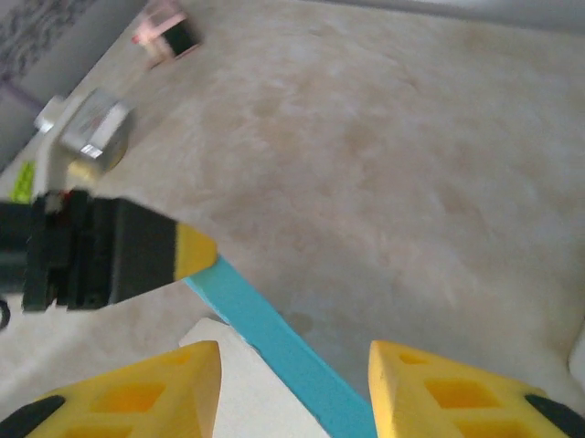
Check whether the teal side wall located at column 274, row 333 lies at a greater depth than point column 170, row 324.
No.
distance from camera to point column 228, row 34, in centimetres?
Approx. 54.7 cm.
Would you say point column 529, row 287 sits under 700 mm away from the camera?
Yes.
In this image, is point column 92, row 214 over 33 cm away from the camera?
No.
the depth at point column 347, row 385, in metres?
Approx. 0.192 m.
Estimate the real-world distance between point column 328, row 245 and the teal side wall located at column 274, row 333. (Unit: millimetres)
Approx. 165 mm.
